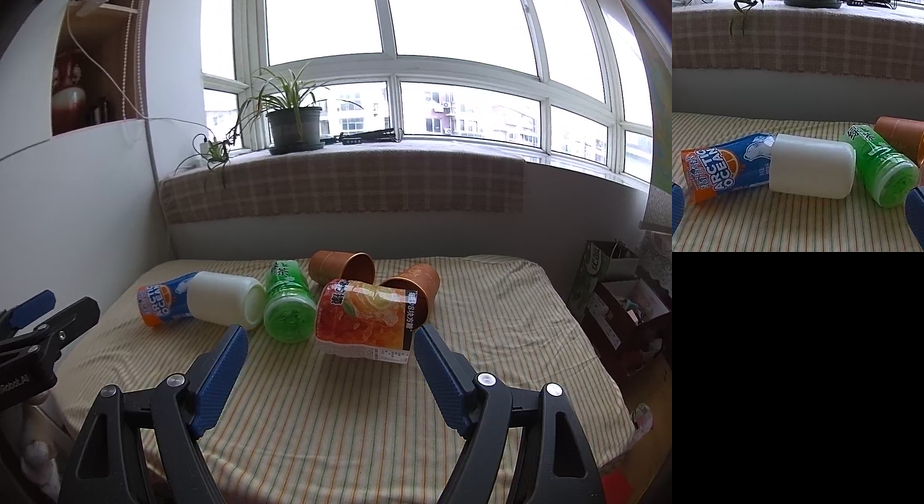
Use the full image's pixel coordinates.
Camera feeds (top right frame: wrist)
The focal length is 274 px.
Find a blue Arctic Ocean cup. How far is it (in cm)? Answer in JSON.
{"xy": [720, 169], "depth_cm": 29.4}
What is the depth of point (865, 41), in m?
0.54
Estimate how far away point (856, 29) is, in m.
0.53
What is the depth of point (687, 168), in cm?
27.8
